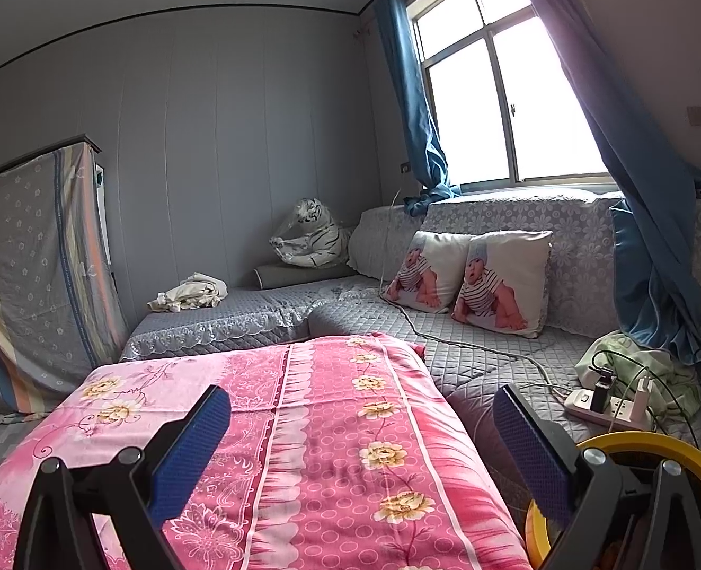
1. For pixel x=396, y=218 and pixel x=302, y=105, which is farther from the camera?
pixel x=302, y=105
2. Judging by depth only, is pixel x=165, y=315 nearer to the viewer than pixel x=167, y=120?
yes
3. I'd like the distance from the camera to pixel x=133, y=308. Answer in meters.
2.09
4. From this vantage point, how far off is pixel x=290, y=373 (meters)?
0.56
